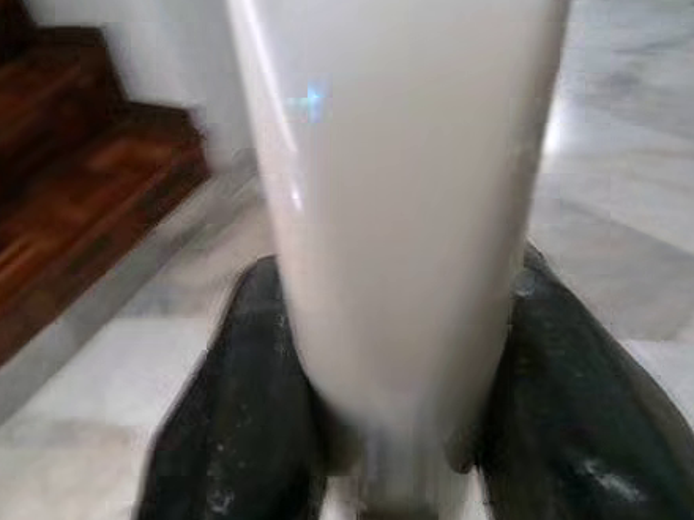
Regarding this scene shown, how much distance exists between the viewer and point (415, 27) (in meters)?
0.08

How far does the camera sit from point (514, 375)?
6.5cm

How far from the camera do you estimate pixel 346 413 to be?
6.5 centimetres

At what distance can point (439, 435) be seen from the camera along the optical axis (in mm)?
66

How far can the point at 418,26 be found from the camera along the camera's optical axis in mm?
82

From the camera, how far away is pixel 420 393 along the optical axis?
0.205 feet

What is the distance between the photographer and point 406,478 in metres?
0.07

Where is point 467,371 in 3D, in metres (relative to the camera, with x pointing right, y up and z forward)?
(0.012, -0.011, 0.063)

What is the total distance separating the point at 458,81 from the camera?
8.5cm

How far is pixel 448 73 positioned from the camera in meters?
0.08
